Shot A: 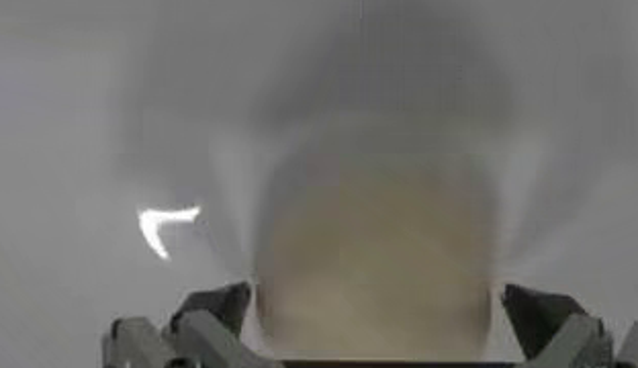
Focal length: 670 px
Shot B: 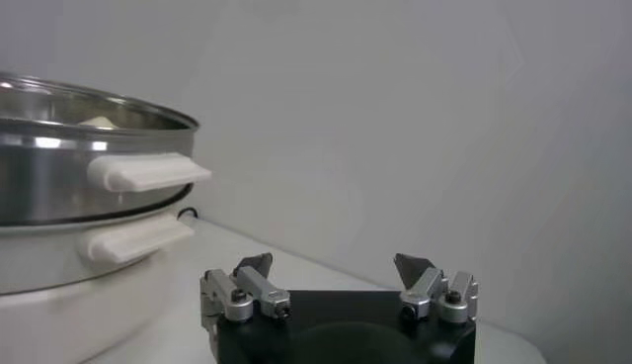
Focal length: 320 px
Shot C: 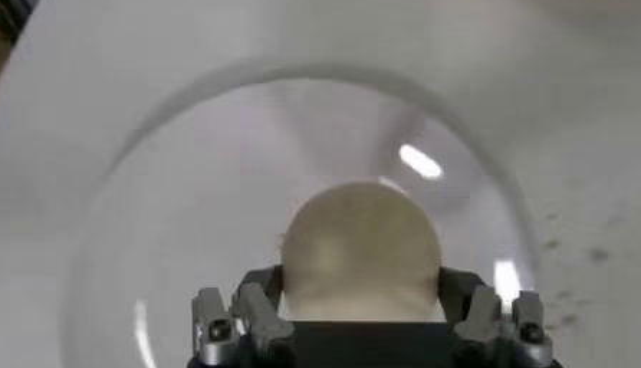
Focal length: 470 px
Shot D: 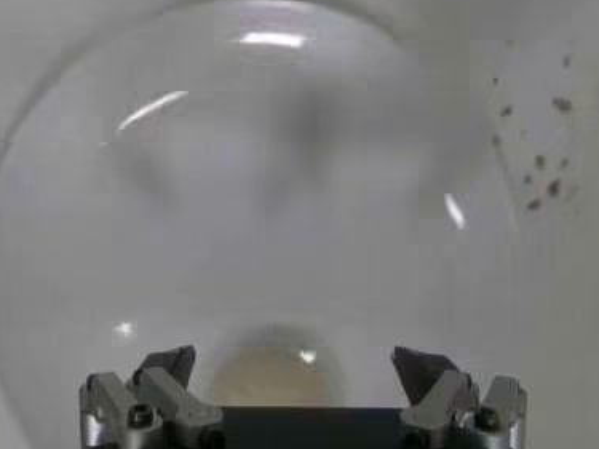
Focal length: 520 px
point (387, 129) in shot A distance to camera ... 23.8 centimeters
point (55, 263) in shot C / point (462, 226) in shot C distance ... 28.5 centimeters
